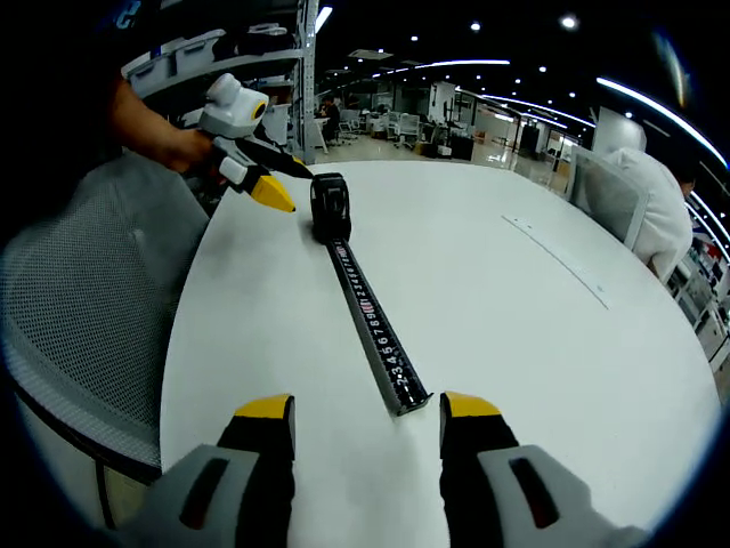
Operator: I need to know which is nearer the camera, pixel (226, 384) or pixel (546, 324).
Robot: pixel (226, 384)
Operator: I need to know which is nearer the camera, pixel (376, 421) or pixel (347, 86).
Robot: pixel (376, 421)
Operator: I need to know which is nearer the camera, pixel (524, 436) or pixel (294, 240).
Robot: pixel (524, 436)
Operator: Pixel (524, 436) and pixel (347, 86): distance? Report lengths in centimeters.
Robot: 691.1
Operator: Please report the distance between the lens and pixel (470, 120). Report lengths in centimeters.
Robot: 467.2
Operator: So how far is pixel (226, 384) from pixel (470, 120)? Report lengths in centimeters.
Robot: 664.8
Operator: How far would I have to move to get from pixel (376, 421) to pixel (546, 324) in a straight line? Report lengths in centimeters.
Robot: 22.4
